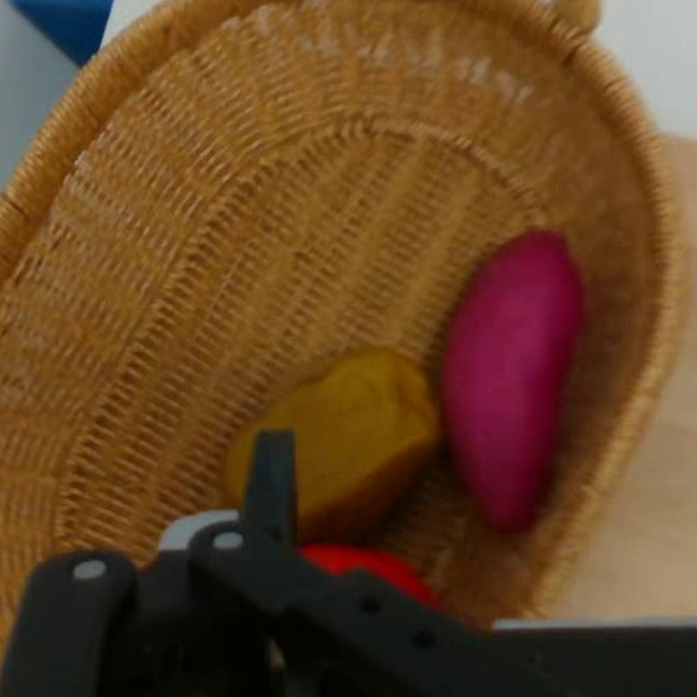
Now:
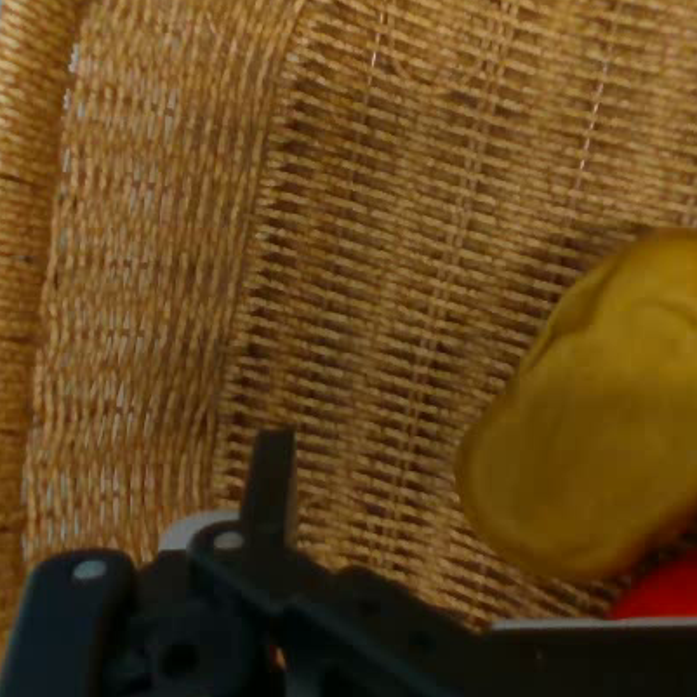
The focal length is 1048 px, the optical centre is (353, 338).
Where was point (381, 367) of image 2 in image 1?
[203, 408]
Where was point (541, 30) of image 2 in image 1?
[358, 232]
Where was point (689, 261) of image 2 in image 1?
[386, 362]
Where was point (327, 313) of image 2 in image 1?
[181, 365]
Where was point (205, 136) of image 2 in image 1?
[143, 235]
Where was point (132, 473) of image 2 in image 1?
[15, 434]
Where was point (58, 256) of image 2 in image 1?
[24, 266]
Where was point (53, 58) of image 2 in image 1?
[67, 151]
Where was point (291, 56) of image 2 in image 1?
[212, 205]
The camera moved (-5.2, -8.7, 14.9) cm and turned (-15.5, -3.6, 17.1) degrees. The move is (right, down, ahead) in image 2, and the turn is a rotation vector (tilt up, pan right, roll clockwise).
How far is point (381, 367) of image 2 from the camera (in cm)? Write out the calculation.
Same point in image 1: (203, 408)
Lens distortion: small
Without the rotation = (203, 408) rotated by (15.5, 3.6, -17.1) degrees = (252, 158)
Disparity in y = 158 - 367 = -209 px
Pixels from centre = 158 - 338 = -180 px
Depth = (focal length × move down - pixels from centre × move ahead) / disparity = (1048 × (-8.7) - (-180) × 14.9) / (-209) = (-9117.6 - (-2682)) / (-209) = -6435.6 / (-209) = 30.8 cm
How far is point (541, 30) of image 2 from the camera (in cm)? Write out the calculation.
Same point in image 1: (358, 232)
Lens distortion: small
Without the rotation = (358, 232) rotated by (15.5, 3.6, -17.1) degrees = (348, -73)
Disparity in x = 348 - 541 = -193 px
Pixels from centre = 348 - 353 = -5 px
Depth = (focal length × move right - pixels from centre × move ahead) / disparity = (1048 × (-5.2) - (-5) × 14.9) / (-193) = (-5449.6 - (-74.5)) / (-193) = -5375.1 / (-193) = 27.9 cm
